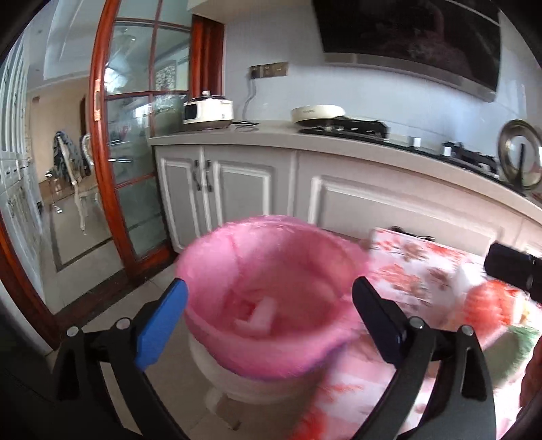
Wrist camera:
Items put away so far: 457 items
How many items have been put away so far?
457 items
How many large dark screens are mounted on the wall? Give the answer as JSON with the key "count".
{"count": 1}
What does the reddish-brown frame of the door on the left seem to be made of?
Wood
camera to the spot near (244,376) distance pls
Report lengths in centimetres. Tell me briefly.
Maybe 20.5 cm.
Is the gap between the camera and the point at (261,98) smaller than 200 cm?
yep
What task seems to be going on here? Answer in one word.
Tidying
